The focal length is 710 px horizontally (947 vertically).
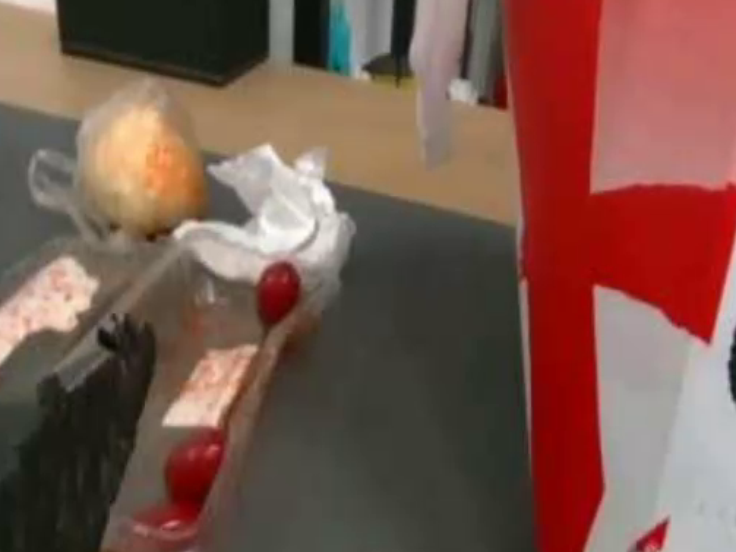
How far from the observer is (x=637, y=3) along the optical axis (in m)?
0.19

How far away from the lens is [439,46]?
0.858 feet

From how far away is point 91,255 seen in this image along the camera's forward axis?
0.47m

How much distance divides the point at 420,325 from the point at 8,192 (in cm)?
33.0

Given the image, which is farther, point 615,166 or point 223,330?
point 223,330

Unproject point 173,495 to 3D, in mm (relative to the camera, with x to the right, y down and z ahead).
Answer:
(-84, 72, 309)

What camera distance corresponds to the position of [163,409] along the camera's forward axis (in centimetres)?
37.3

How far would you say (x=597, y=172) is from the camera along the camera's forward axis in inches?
8.29

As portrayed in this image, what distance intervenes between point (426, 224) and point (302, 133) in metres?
0.19

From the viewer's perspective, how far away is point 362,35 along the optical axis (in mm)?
1279

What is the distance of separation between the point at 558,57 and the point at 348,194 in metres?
0.38

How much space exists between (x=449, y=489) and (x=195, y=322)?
0.590ft

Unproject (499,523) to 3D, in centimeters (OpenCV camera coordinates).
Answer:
(6.3, 8.8, 33.0)

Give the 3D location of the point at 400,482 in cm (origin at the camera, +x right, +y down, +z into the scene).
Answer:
(1.7, 7.6, 34.6)

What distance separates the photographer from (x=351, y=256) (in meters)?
0.52

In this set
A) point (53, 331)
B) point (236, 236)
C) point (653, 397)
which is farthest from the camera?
point (236, 236)

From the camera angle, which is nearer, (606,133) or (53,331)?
(606,133)

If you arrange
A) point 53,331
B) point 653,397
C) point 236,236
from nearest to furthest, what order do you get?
point 653,397 < point 53,331 < point 236,236

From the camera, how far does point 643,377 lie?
0.661ft

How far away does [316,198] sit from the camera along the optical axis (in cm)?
49.5

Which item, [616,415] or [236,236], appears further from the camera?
[236,236]

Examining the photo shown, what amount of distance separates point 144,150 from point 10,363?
15.8 cm

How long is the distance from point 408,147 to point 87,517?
0.61 m
